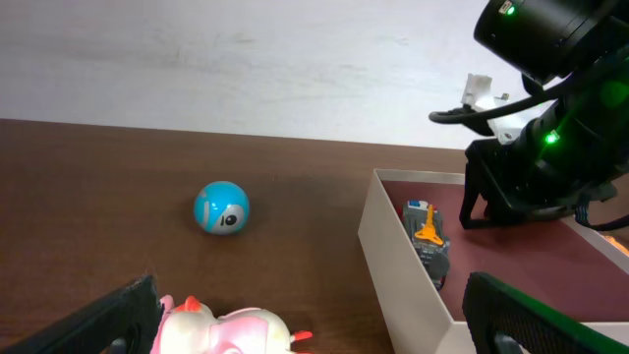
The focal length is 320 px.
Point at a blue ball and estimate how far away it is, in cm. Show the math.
Location: (221, 208)
Edge pixels: (194, 207), (249, 207)
Size in pixels = 249 − 194 = 55 px
Physical size ≈ 5.8 cm
Depth = focal length × physical size ÷ size in pixels = 320 × 5.8 ÷ 55 = 33.7 cm
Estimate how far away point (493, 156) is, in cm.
25.3
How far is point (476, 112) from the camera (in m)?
0.283
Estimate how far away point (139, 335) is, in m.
0.084
